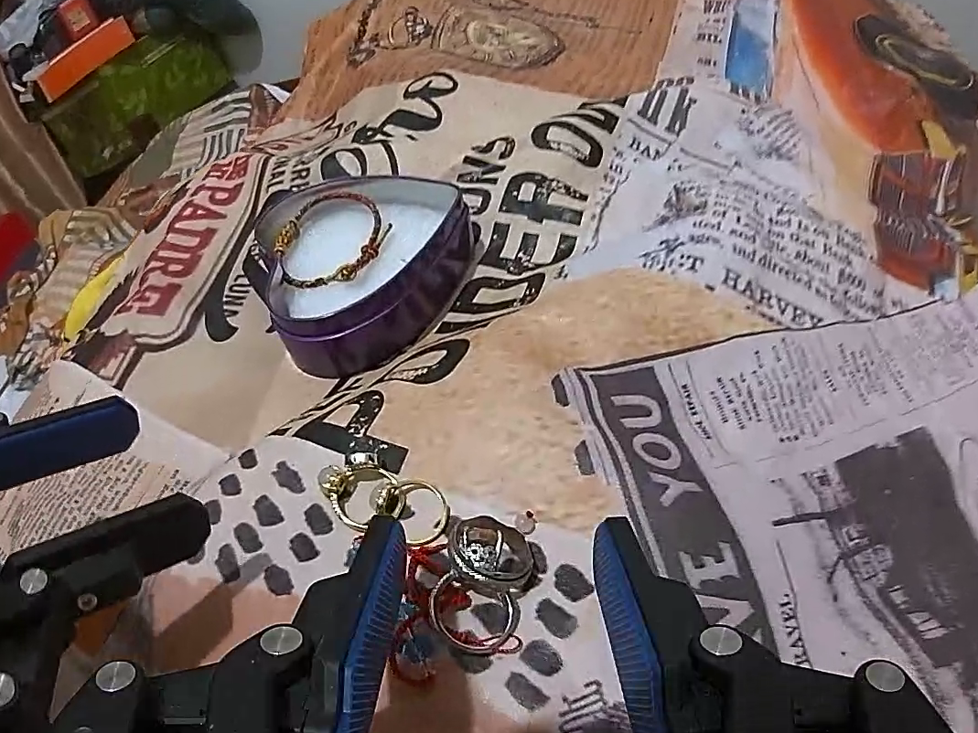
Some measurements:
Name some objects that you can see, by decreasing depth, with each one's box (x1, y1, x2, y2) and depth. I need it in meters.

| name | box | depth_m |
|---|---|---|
| green box | [41, 34, 233, 178] | 1.156 |
| orange box | [37, 17, 134, 102] | 0.964 |
| purple heart-shaped box | [245, 176, 474, 377] | 0.220 |
| gold ring | [318, 462, 403, 533] | 0.162 |
| gold ring | [371, 479, 450, 547] | 0.158 |
| silver ring | [447, 515, 534, 598] | 0.142 |

